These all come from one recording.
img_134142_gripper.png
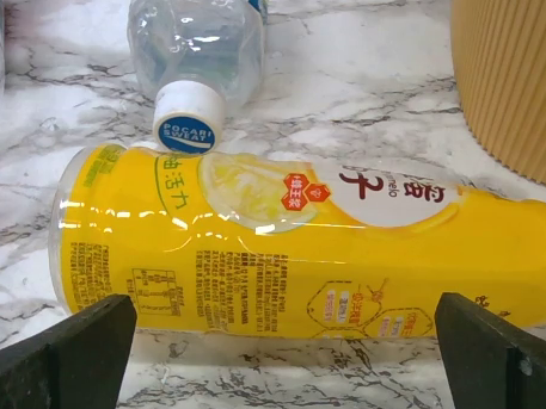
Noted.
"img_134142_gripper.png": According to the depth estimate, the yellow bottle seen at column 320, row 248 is 6.4in from the camera.
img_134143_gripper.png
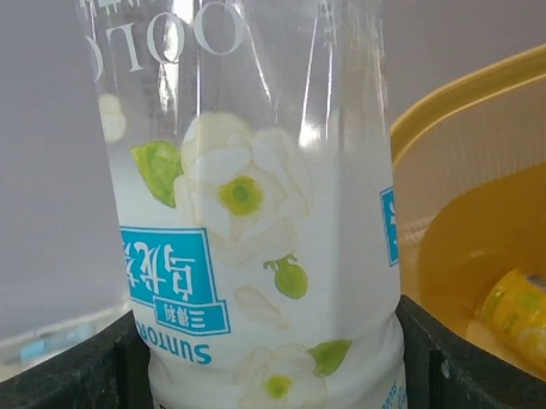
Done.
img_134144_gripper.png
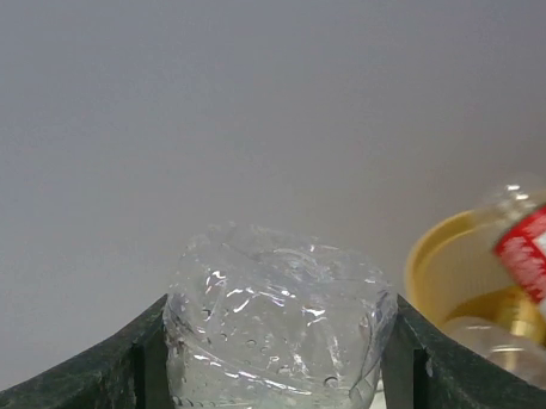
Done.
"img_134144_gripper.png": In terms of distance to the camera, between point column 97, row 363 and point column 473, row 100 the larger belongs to point column 473, row 100.
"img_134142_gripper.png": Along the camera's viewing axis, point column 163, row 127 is 8.9in out.
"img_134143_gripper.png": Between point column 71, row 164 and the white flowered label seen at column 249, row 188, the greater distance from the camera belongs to point column 71, row 164.
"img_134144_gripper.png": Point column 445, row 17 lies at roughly 16.9in from the camera.
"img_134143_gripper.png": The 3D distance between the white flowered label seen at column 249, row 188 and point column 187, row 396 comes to 1.6in.
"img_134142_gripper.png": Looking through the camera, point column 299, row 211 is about 6.5in away.
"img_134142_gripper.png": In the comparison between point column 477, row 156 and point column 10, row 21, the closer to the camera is point column 477, row 156.
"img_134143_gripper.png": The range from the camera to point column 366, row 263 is 3.9in.
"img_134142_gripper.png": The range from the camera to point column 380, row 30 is 12.5in.
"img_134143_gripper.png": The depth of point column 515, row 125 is 12.3in.
